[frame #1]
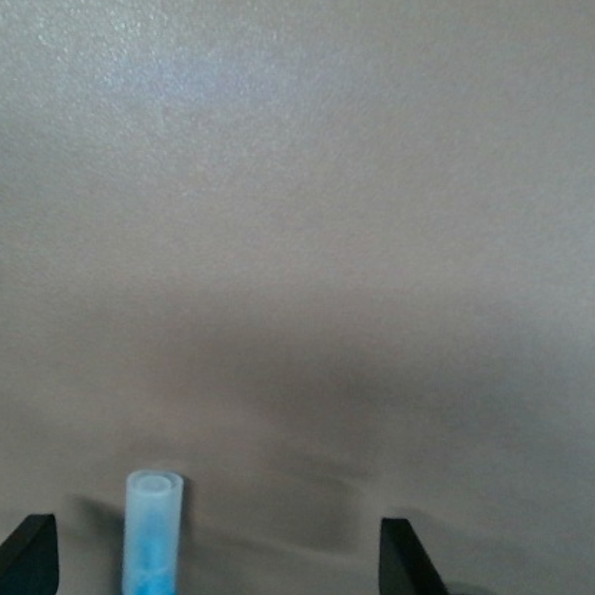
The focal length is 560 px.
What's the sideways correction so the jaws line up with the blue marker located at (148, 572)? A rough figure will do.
0.02 m to the left.
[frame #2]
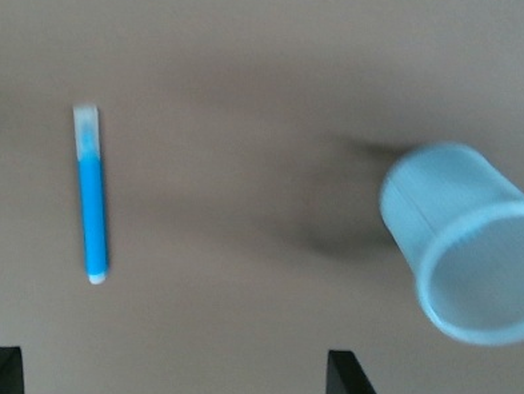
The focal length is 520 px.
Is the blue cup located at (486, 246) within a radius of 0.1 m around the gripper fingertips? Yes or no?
No.
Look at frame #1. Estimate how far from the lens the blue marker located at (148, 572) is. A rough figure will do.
Approx. 0.16 m.
